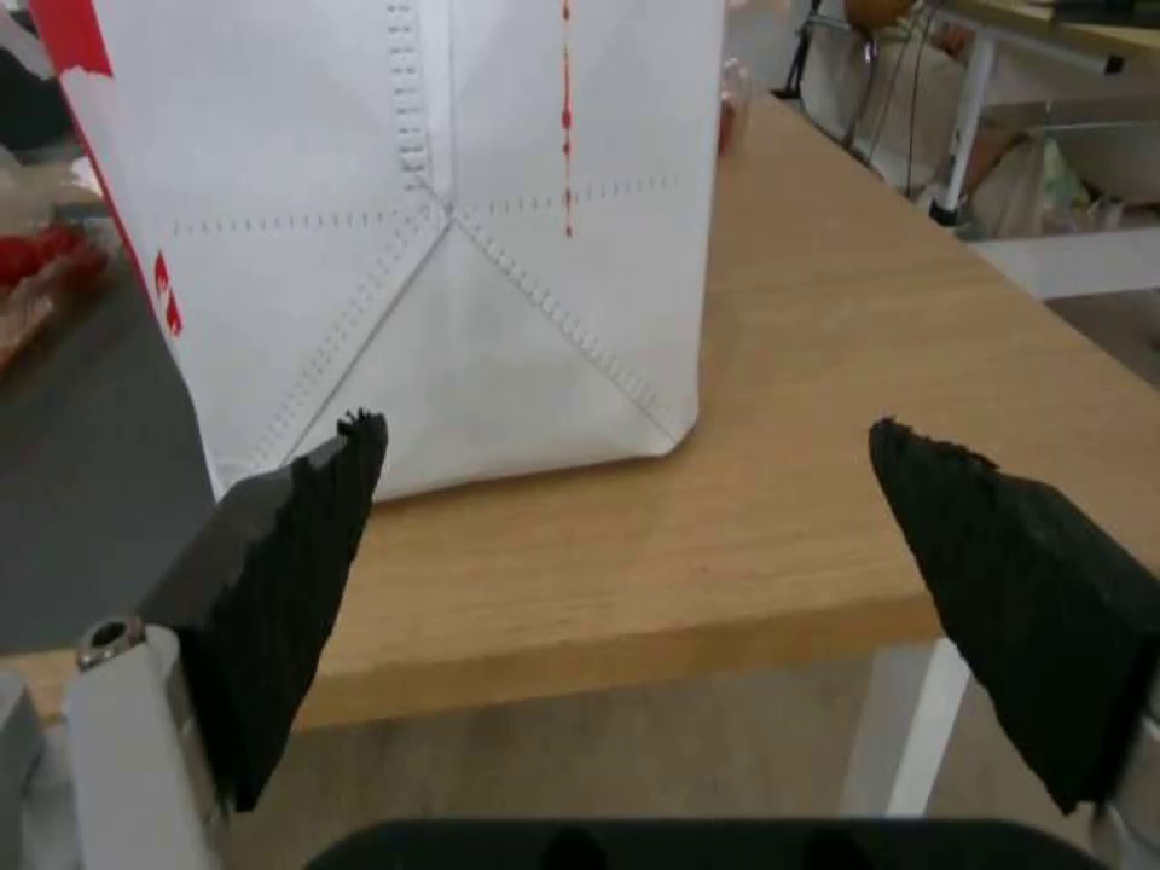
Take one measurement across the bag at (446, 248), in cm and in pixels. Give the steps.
Real size ≈ 20.9 cm
Endpoints: (132, 248), (706, 248)
Size in pixels = 706 − 132 = 574 px
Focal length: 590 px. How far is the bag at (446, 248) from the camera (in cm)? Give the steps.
Distance from the camera = focal length × real size / size in pixels = 590 × 20.9 / 574 = 21.5 cm
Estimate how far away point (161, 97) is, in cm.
18.0
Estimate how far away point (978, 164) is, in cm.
149.5
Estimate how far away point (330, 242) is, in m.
0.20
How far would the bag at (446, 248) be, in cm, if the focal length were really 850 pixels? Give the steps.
Distance from the camera = focal length × real size / size in pixels = 850 × 20.9 / 574 = 30.9 cm
